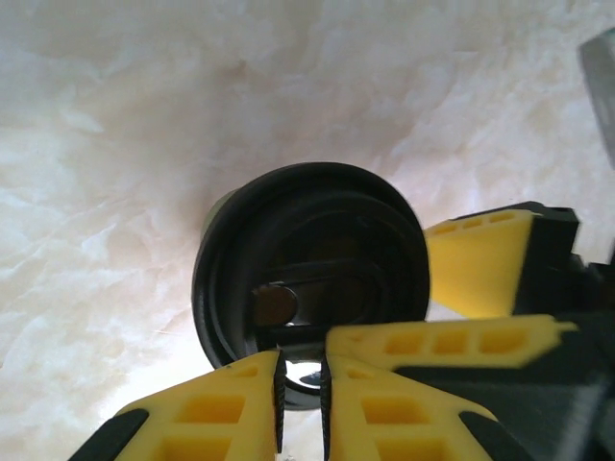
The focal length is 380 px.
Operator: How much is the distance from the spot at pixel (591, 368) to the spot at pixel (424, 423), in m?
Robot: 0.034 metres.
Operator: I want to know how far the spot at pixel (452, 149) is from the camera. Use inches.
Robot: 10.8 inches.
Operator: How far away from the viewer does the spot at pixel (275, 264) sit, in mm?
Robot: 115 millimetres.
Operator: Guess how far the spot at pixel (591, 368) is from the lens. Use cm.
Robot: 6.9 centimetres.
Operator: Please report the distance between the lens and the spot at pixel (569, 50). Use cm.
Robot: 29.7 centimetres.
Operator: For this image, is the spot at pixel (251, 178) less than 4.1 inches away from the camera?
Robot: Nope.
